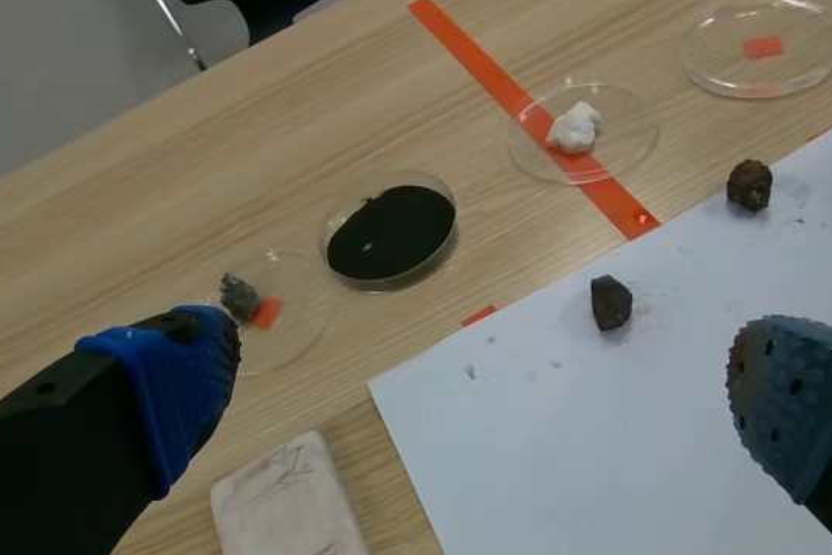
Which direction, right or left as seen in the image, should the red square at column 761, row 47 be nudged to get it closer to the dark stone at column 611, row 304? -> left
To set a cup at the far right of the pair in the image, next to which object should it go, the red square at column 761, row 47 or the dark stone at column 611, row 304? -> the red square
